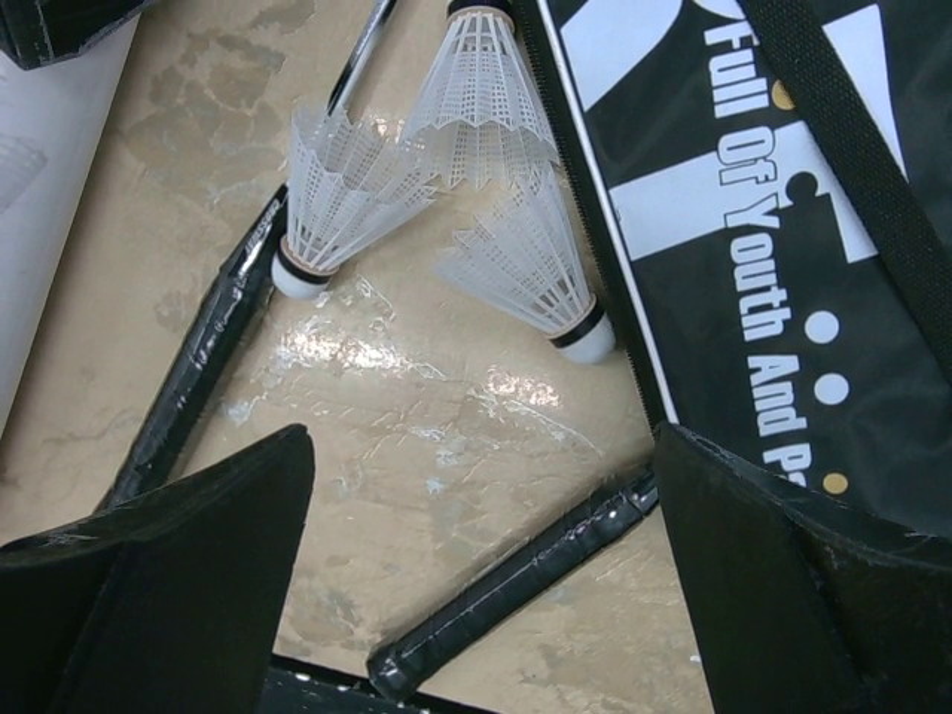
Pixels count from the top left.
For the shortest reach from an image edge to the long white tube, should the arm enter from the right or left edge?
Left
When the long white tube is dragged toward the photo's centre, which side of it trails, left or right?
Left
